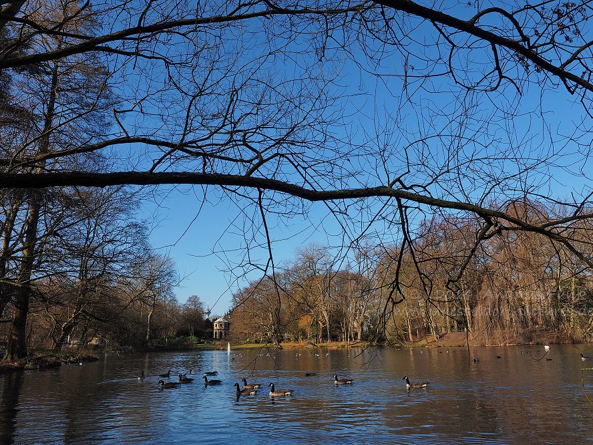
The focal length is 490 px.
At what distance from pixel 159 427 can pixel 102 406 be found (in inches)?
135

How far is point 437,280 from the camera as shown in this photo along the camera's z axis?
10.2ft

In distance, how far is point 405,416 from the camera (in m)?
10.6

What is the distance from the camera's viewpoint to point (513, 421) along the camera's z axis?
9668 mm

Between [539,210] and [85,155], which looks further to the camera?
[85,155]

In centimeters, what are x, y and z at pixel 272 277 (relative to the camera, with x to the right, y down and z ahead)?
(-13, 31, 273)

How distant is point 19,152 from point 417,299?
3525mm

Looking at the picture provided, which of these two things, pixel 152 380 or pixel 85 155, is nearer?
pixel 85 155

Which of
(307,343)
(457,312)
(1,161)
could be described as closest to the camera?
(457,312)

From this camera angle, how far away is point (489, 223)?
2.52 m

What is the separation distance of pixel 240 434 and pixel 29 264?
5.12 metres

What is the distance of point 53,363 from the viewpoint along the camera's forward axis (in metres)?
23.1

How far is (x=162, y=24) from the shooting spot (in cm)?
332

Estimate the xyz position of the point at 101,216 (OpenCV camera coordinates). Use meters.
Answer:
(-3.82, -0.11, 9.70)

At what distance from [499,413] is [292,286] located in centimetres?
956

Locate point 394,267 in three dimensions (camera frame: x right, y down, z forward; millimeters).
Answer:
(577, 264, 2880)

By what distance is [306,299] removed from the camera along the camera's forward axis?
2.99 meters

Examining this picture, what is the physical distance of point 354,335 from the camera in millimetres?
4219

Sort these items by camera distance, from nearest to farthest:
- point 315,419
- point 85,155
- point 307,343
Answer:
point 85,155
point 315,419
point 307,343

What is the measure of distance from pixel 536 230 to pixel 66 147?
454cm

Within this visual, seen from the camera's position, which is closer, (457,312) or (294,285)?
(294,285)

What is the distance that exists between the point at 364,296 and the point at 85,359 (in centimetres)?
3009

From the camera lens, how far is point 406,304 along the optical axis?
10.7 feet
